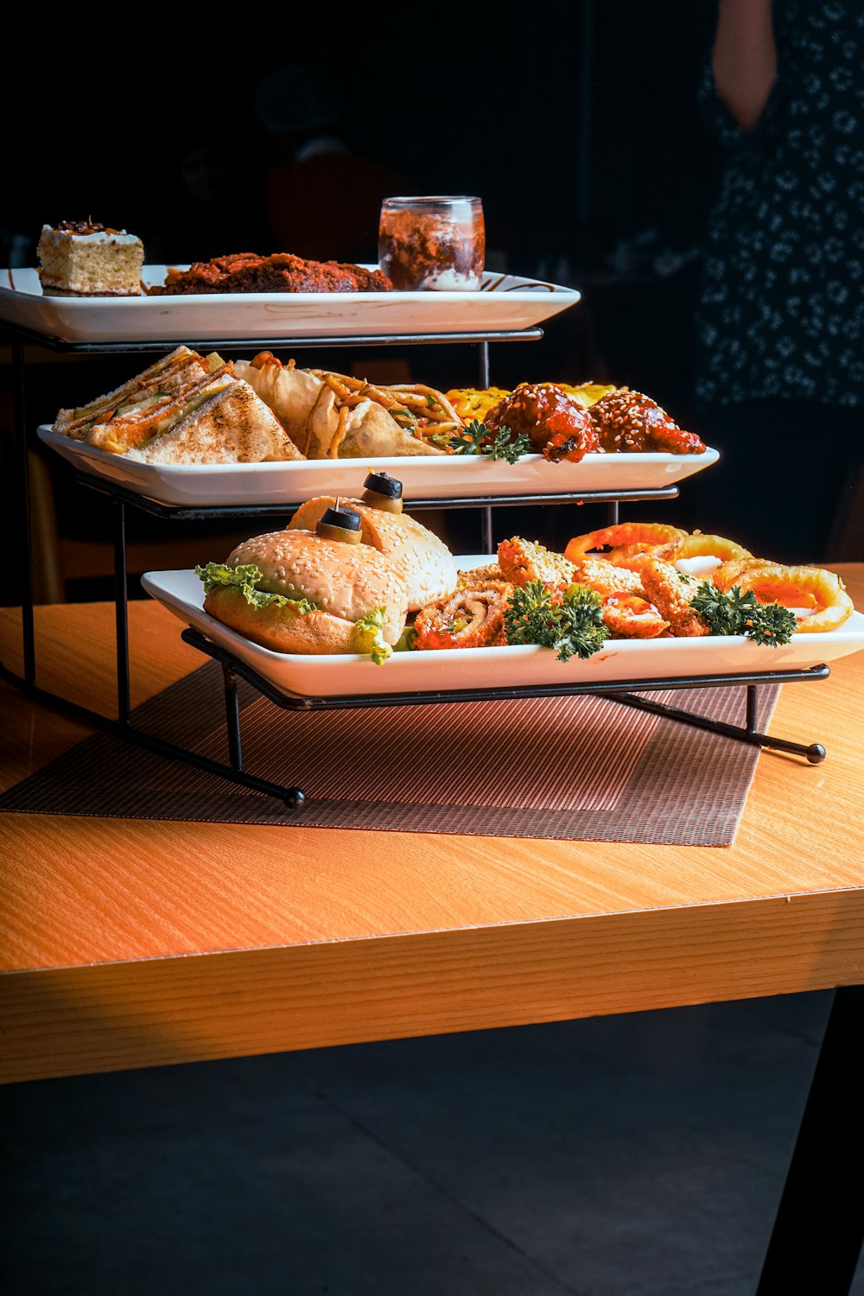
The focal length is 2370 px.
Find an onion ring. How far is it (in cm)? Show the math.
Position in the image: (801, 593)
Opposite edges: (742, 572), (851, 613)
Span in pixels = sqrt((851 - 742)^2 + (613 - 572)^2) = 116 px
Real span ≈ 5.6 cm
Depth = focal length * real span / span in pixels = 2370 * 5.6 / 116 = 114.4 cm
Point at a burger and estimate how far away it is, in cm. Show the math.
Position in the image: (310, 590)
Opposite edges: (199, 574), (406, 600)
Span in pixels = sqrt((406 - 199)^2 + (600 - 574)^2) = 209 px
Real span ≈ 9.4 cm
Depth = focal length * real span / span in pixels = 2370 * 9.4 / 209 = 106.6 cm
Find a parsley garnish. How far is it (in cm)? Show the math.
Position in the image: (555, 619)
Opposite edges: (505, 611), (607, 632)
Span in pixels = sqrt((607 - 505)^2 + (632 - 611)^2) = 104 px
Real span ≈ 4.7 cm
Depth = focal length * real span / span in pixels = 2370 * 4.7 / 104 = 107.1 cm
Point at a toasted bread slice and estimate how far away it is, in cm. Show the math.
Position in the image: (222, 433)
Opposite edges: (127, 451), (282, 425)
Span in pixels = sqrt((282 - 127)^2 + (451 - 425)^2) = 157 px
Real span ≈ 7.6 cm
Depth = focal length * real span / span in pixels = 2370 * 7.6 / 157 = 114.7 cm
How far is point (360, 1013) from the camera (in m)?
0.96
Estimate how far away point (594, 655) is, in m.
1.06
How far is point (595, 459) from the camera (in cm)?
115.9
